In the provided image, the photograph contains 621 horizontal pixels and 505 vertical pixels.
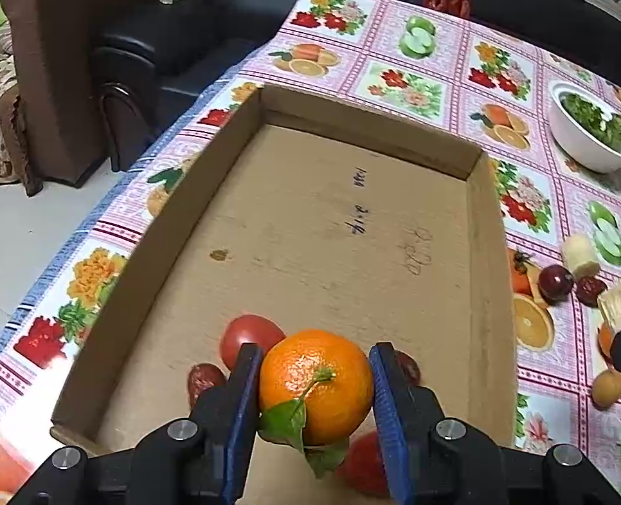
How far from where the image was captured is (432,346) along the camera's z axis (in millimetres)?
224

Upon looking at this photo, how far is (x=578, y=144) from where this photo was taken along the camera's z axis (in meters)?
0.36

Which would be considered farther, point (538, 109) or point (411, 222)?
point (538, 109)

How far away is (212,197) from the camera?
276 mm

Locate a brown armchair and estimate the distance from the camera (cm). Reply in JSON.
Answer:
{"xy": [76, 23], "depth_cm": 93.4}

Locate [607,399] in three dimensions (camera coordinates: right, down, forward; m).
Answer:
(0.199, 0.099, 0.198)

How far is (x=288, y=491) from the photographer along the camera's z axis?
6.48 inches

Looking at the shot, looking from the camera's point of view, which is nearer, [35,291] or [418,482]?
[418,482]

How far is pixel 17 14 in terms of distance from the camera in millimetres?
763

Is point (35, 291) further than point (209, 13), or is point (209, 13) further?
point (209, 13)

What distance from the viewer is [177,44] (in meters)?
1.09

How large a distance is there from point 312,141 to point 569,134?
11.74 inches

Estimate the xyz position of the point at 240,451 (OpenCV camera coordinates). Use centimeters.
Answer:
(-1.6, 4.5, 8.0)

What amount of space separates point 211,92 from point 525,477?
0.41 meters

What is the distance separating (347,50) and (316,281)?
0.35 metres

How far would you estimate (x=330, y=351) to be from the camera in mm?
107

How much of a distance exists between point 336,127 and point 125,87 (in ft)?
3.61

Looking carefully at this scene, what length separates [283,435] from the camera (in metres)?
0.10

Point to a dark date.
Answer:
(204, 381)

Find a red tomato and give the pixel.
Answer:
(247, 338)

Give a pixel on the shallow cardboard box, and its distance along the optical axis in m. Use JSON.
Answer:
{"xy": [329, 228], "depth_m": 0.272}
